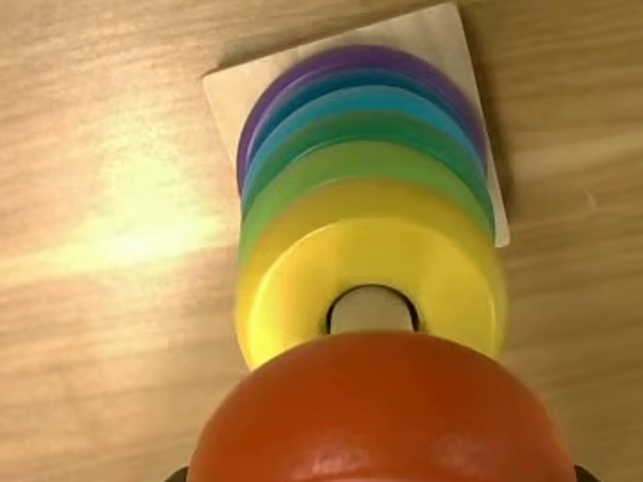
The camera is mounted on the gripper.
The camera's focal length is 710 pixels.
Between the surface at (13, 336) and the surface at (506, 221), the distance is 19.4cm.
From the lens, the surface at (33, 311) is about 28.0cm away.
Between the surface at (15, 42) and the surface at (13, 336), the more distant from the lens is the surface at (13, 336).
The vector from the surface at (634, 109) to the surface at (515, 127) has a length of 4.2cm.
The distance between the lens and the surface at (548, 305) is 27.0cm.
The range from the camera to the surface at (515, 127) is 24.7cm.
